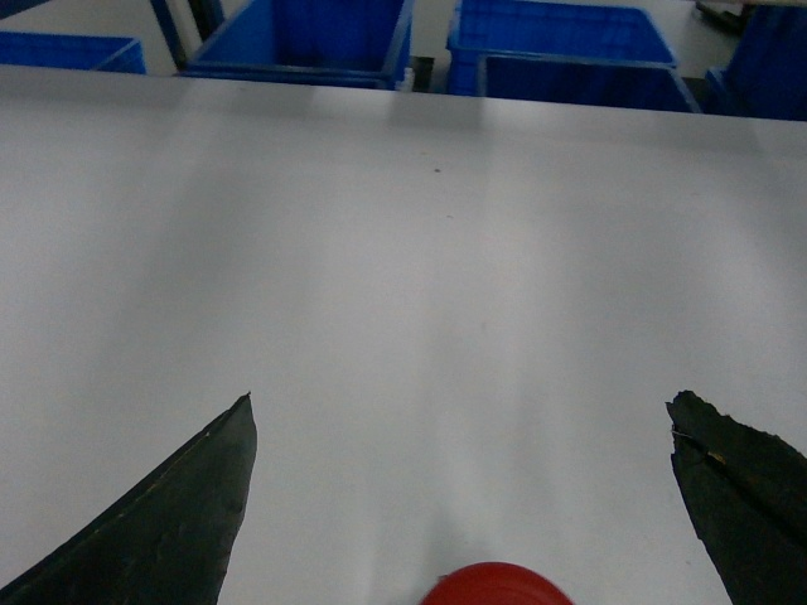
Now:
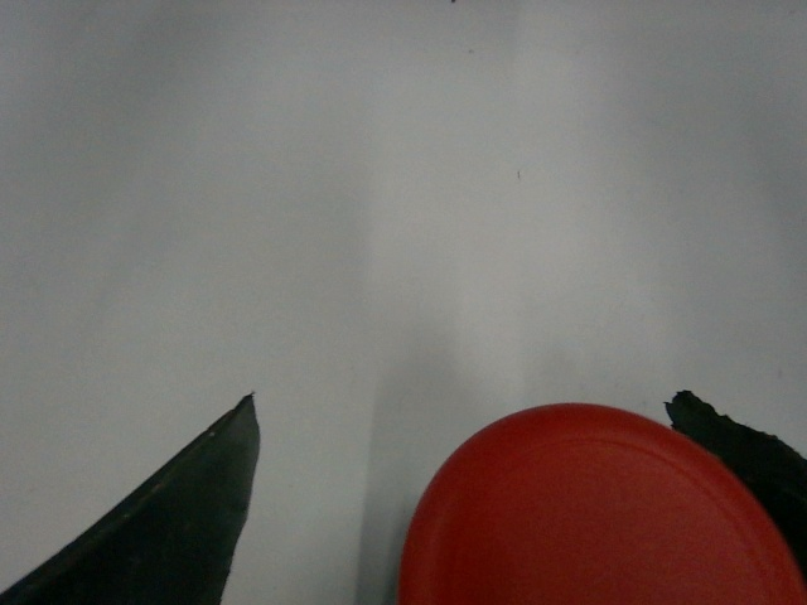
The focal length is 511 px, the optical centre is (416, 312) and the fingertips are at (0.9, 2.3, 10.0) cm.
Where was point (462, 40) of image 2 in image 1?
[443, 206]
